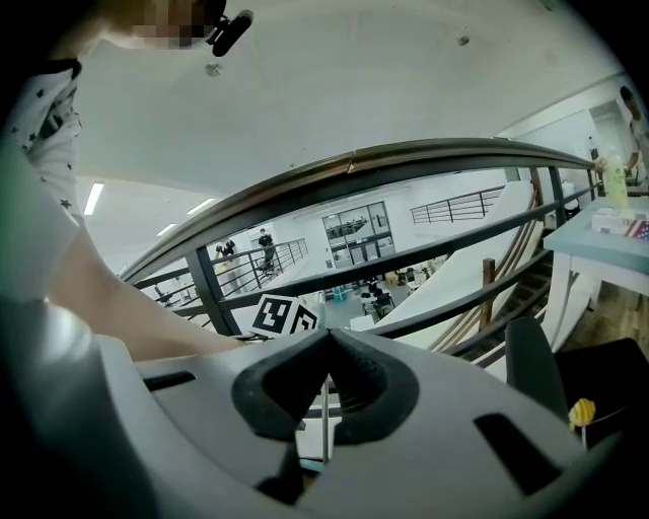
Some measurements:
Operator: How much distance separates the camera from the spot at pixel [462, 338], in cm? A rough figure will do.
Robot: 162 cm
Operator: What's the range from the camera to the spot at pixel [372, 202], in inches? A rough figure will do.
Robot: 269 in
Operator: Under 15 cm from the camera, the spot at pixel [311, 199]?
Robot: Nope
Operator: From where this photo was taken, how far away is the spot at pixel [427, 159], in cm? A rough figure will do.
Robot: 26 cm
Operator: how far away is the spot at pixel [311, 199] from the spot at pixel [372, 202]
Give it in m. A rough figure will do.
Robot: 7.28 m
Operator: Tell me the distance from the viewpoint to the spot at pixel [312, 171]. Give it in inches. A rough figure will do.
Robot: 11 in
